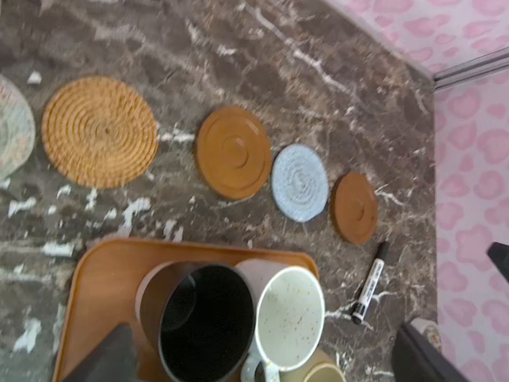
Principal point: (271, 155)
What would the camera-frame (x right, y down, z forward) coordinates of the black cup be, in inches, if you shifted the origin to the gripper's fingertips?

[-2.7, 3.7, 9.8]

